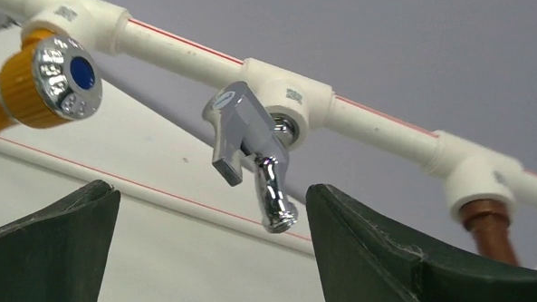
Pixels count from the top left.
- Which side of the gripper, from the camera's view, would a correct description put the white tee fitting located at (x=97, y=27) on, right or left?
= left
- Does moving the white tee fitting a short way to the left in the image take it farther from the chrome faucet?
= yes
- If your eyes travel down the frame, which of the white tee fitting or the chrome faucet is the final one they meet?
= the chrome faucet
